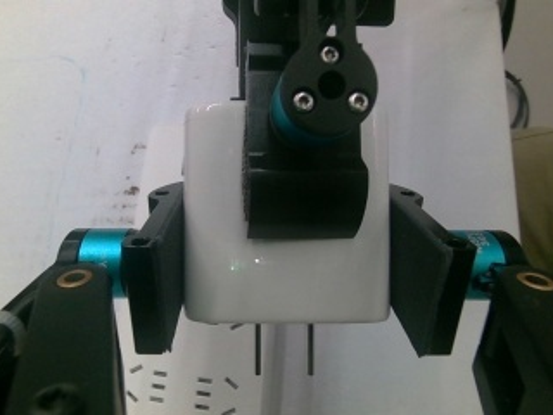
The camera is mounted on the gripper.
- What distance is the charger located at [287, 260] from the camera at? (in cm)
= 8
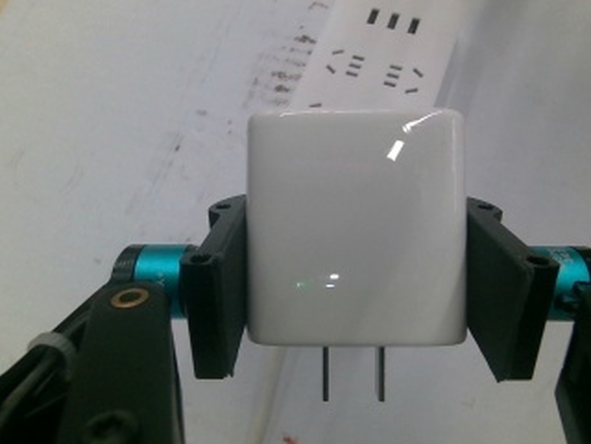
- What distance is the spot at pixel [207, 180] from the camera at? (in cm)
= 28
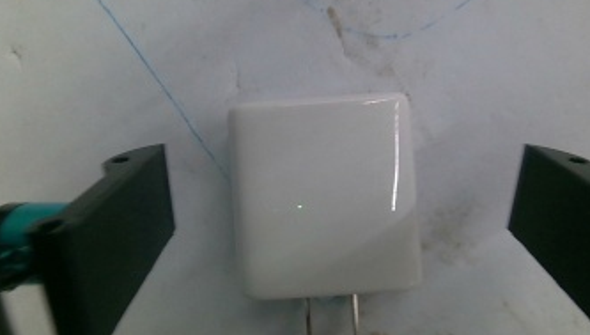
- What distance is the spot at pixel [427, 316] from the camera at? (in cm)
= 12
